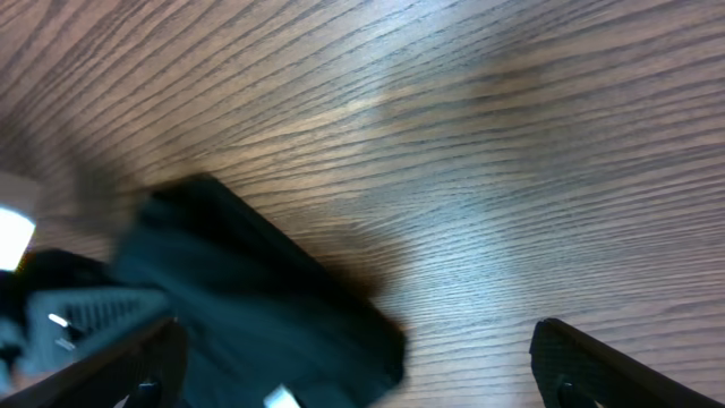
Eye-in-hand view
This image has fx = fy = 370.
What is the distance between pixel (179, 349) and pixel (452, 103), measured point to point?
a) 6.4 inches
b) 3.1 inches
a
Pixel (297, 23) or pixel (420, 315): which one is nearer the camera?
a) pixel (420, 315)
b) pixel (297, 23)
b
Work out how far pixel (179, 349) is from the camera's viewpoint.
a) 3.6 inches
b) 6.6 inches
a
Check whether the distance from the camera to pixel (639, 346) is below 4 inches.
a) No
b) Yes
a
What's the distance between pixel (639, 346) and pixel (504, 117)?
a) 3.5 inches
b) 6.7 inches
b
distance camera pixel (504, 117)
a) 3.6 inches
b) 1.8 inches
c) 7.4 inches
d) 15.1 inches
c
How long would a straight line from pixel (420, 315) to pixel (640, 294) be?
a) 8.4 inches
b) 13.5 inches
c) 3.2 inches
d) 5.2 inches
d
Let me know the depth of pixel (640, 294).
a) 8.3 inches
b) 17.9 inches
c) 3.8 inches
a
